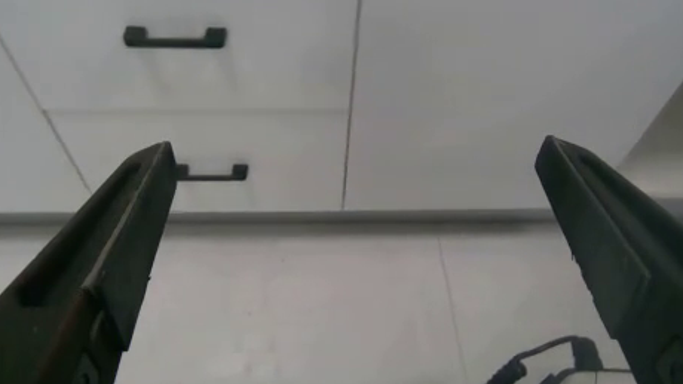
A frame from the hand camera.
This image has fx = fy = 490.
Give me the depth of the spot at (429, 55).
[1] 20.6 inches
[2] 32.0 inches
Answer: 1
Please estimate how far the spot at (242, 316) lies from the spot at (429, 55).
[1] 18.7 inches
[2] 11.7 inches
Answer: 1
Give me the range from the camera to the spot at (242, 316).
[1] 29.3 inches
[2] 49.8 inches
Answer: 1
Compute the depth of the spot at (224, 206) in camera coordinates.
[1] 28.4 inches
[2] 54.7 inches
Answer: 1
